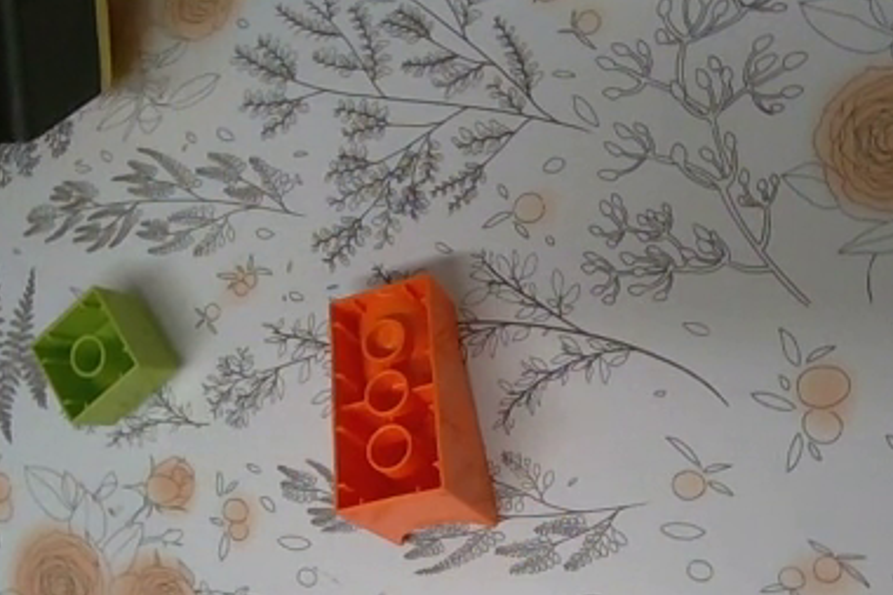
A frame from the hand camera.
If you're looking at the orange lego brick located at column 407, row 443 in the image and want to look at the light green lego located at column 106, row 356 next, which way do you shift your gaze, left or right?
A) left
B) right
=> A
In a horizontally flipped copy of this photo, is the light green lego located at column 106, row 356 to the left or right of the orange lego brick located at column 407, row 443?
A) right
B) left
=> A
